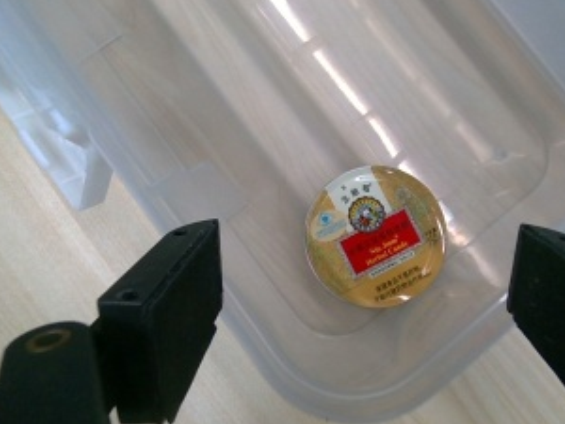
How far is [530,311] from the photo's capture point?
86 mm

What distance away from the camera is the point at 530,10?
23.5 cm

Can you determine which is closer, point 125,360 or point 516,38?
point 125,360

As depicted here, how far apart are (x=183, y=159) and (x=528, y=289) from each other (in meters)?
0.190

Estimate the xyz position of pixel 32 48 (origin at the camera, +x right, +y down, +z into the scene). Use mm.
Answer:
(-78, -52, 138)

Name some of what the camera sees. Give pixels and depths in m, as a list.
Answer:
- round candy tin [377,236]: 0.196 m

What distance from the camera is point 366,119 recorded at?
0.762ft

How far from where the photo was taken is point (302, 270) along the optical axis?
8.83 inches

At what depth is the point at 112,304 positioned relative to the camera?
0.221 ft

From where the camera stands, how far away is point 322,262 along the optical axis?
19.7 centimetres

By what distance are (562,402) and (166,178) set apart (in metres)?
0.252

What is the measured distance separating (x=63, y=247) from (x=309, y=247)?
135mm

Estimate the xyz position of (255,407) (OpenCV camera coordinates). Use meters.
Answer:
(-0.014, 0.104, 0.218)

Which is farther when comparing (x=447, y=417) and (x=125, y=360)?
(x=447, y=417)

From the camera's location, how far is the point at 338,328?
0.220m

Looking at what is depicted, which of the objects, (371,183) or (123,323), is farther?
(371,183)

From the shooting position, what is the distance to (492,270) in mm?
219

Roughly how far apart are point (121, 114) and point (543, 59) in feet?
0.819
